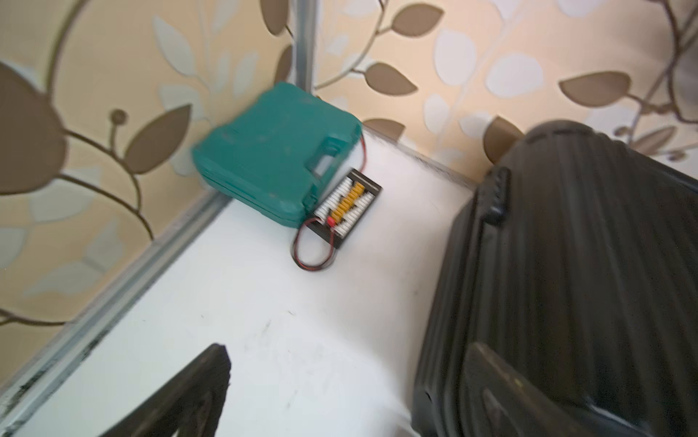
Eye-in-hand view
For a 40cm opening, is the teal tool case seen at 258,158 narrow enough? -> Yep
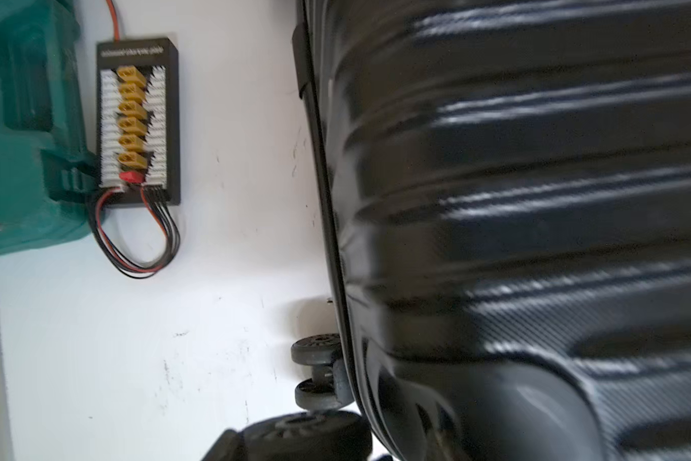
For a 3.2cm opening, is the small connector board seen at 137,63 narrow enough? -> Nope
